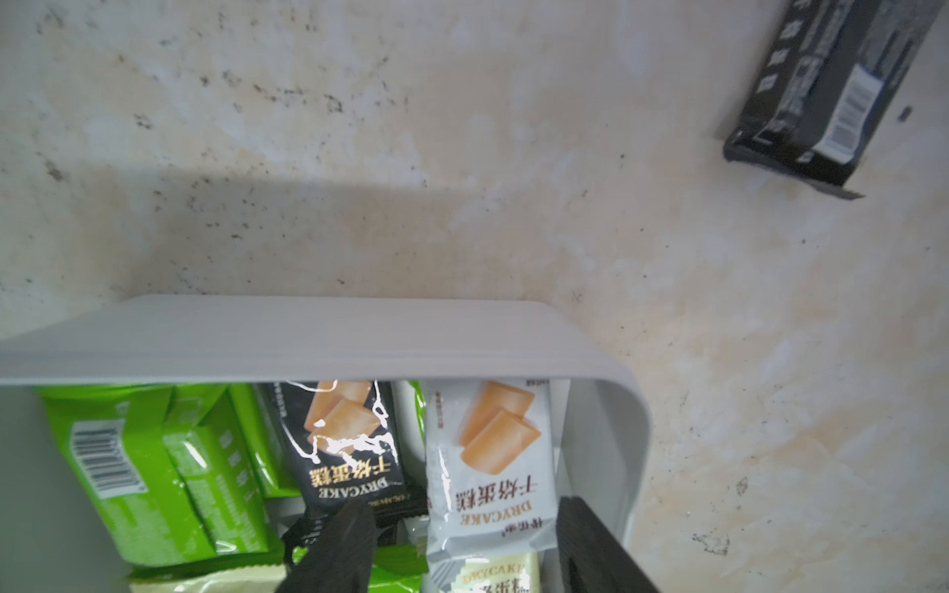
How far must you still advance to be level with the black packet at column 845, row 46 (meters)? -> about 0.071 m
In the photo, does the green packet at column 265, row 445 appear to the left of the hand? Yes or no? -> yes
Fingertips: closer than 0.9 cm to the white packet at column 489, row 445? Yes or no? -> no
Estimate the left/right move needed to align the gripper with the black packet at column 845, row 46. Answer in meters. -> right 0.122 m
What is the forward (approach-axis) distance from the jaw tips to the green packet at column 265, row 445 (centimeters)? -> about 2.8 cm
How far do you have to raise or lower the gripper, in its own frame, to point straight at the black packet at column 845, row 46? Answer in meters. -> up 0.111 m
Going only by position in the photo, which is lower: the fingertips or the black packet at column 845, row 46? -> the fingertips
